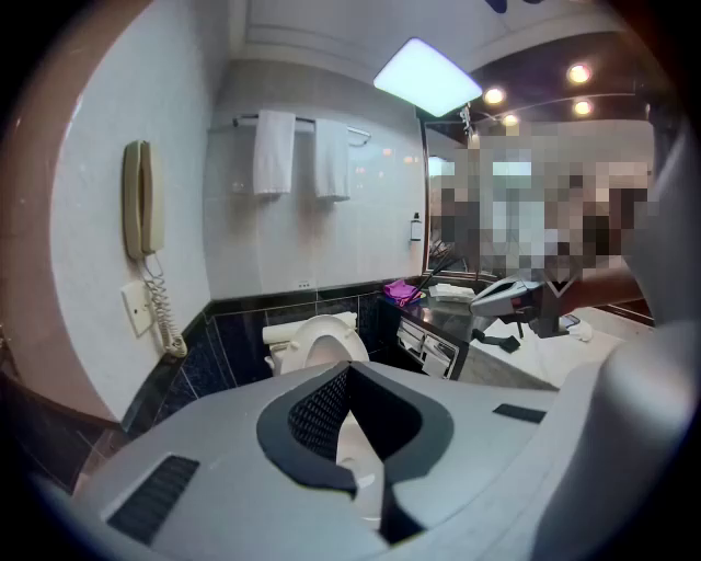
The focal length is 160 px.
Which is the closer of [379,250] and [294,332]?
[294,332]

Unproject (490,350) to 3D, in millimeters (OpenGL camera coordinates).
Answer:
(453, -229, -406)

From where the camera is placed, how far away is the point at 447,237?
42.06 inches

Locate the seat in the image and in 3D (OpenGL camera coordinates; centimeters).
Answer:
(319, 340), at (-10.3, -22.6, -57.7)

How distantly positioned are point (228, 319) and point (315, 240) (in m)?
0.52

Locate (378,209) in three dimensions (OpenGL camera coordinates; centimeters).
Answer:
(16.0, 35.5, -81.5)

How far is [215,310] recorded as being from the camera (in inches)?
23.05

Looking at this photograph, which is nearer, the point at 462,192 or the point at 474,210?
the point at 474,210

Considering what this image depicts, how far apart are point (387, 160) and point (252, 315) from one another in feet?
3.38

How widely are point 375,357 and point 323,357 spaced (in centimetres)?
54.3

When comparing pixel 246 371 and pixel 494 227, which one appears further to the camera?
pixel 494 227

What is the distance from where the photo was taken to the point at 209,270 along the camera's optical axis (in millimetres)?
551

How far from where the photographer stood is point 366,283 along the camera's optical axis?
87.0cm

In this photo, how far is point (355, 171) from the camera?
2.368ft

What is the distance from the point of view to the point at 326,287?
30.78 inches

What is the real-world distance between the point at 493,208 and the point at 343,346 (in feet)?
3.90

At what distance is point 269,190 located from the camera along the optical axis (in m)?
0.51

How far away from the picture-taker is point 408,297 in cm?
81.0
